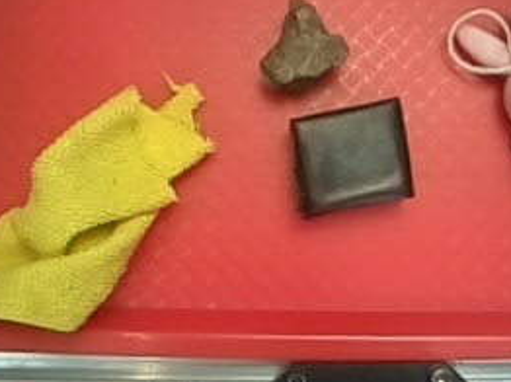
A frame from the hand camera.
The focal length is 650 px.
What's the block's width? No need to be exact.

48 millimetres

